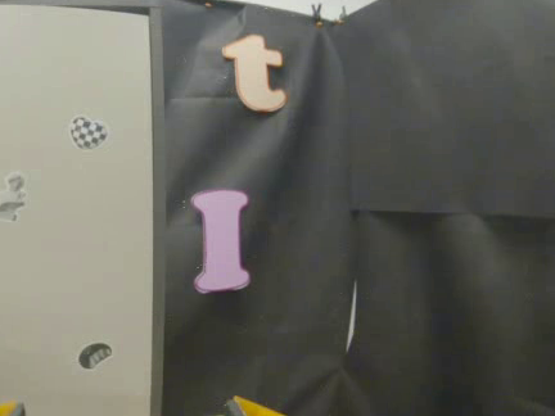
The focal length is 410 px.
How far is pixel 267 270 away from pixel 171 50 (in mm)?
748

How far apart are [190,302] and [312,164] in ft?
1.82

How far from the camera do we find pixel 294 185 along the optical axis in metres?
1.19

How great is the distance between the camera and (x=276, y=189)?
3.798 ft

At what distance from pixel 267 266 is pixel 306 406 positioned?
0.54 metres

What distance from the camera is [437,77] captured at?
0.96 metres

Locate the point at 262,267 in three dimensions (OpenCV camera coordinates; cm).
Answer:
(-3.8, 18.7, 114.3)

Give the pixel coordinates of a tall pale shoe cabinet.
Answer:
(19, 256)

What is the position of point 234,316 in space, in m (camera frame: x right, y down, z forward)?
(-0.109, 0.340, 1.106)

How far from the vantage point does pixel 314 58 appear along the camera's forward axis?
120.2 cm

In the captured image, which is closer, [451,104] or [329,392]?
[451,104]

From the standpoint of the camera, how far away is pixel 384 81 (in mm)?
1100

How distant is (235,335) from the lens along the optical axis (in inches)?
43.53

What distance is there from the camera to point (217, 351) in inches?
42.75

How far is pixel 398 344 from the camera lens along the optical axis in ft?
3.47

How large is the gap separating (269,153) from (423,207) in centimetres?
44.9
